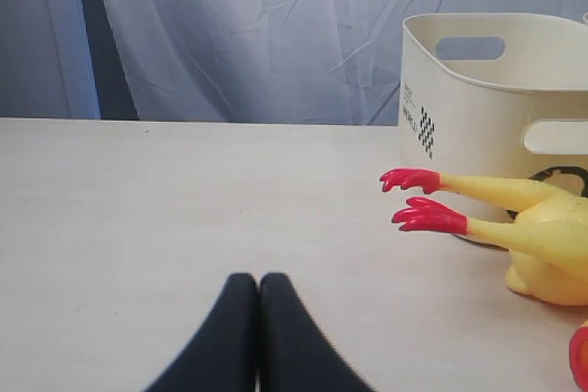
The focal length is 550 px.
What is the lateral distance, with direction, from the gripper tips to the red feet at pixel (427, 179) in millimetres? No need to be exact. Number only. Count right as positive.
+122
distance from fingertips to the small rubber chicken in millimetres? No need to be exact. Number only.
302
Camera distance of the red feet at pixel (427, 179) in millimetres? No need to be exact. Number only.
391
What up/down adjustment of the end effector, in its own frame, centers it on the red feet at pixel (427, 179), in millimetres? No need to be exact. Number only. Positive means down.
+75
